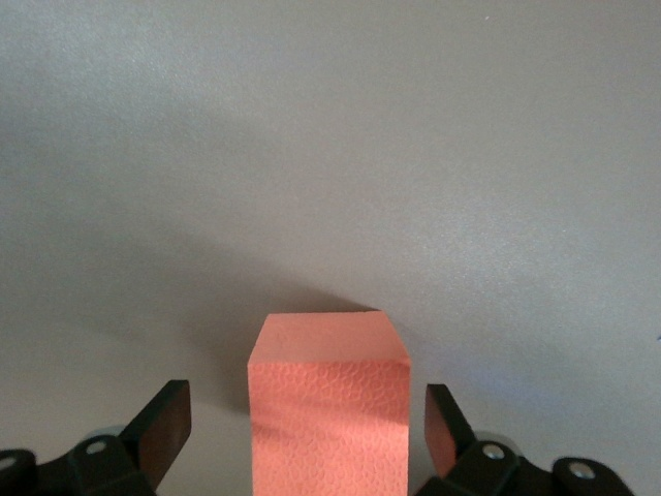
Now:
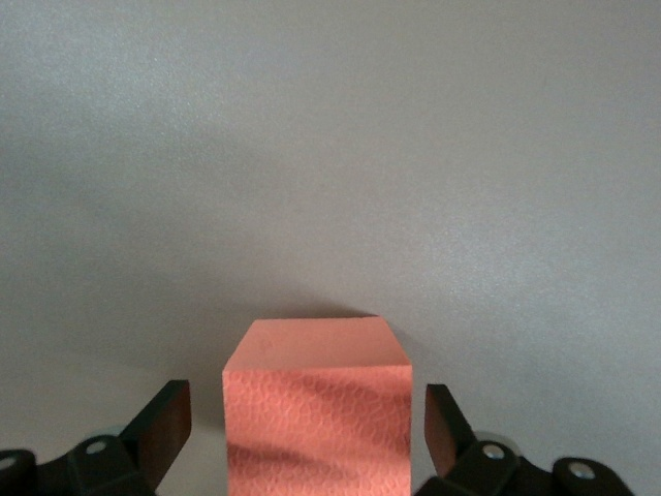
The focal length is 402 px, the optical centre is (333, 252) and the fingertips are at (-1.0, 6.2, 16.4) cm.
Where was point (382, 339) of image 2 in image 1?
[384, 333]
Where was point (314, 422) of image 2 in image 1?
[326, 407]
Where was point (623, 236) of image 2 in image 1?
[602, 238]
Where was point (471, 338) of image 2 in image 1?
[463, 330]
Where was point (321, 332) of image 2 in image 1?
[330, 326]
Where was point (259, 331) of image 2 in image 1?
[274, 325]
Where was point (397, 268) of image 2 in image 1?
[397, 267]
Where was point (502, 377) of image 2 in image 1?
[490, 364]
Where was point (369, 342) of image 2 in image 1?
[372, 336]
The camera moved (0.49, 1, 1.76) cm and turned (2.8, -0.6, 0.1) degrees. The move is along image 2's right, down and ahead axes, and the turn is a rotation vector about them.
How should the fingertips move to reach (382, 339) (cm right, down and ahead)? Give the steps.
In image 1: (384, 333)
Lens distortion: small
Corrected for the turn = (384, 333) rotated by (-2.8, 0.6, -0.1) degrees = (389, 354)
Shift in y = 354 − 339 = 15 px
Pixels from centre = 354 − 252 = 102 px
Depth = (focal length × move down − pixels from centre × move ahead) ÷ shift = (402 × 1 − 102 × 1.76) ÷ 15 = (402 − 179.52) ÷ 15 = 222.48 ÷ 15 = 14.8 cm
Right of the camera = (x − centre x) × depth ÷ focal length = (382 − 333) × 14.8 ÷ 402 = 1.8 cm
Down from the camera = (y − centre y) × depth ÷ focal length = (339 − 252) × 14.8 ÷ 402 = 3.2 cm
From the fingertips = (right, down, depth) − fingertips = (1.8, 3.2, 14.8) − (-1.0, 6.2, 16.4) = (2.8, -3.0, -1.6) cm
Would the fingertips close on that exact spot? no
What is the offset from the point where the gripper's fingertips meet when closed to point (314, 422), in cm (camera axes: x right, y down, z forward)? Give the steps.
In image 1: (326, 407)
Lens distortion: small
Corrected for the turn = (326, 407) rotated by (-2.8, 0.6, -0.1) degrees = (330, 430)
Shift in x = 330 − 314 = 16 px
Pixels from centre = 330 − 333 = -3 px
Depth = (focal length × move right − pixels from centre × move ahead) ÷ shift = (402 × 0.49 − (-3) × 1.76) ÷ 16 = (196.98 − (-5.28)) ÷ 16 = 202.26 ÷ 16 = 12.6 cm
Right of the camera = (x − centre x) × depth ÷ focal length = (314 − 333) × 12.6 ÷ 402 = -0.6 cm
Down from the camera = (y − centre y) × depth ÷ focal length = (422 − 252) × 12.6 ÷ 402 = 5.3 cm
From the fingertips = (right, down, depth) − fingertips = (-0.6, 5.3, 12.6) − (-1.0, 6.2, 16.4) = (0.4, -0.9, -3.8) cm
Would the fingertips close on that exact spot? maybe
